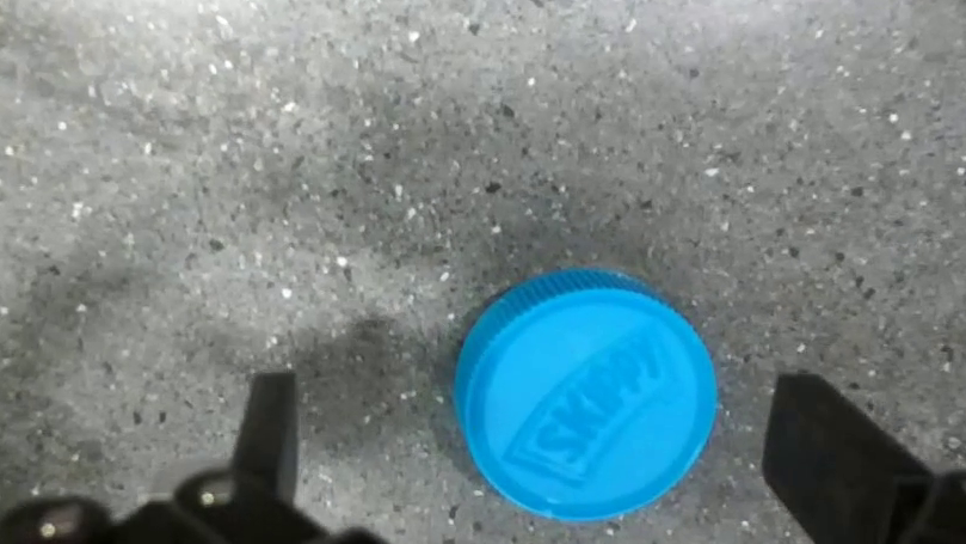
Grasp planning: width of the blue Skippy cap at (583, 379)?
Looks like 7.3 cm.

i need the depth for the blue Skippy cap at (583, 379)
The camera is 24.0 cm from the blue Skippy cap at (583, 379).

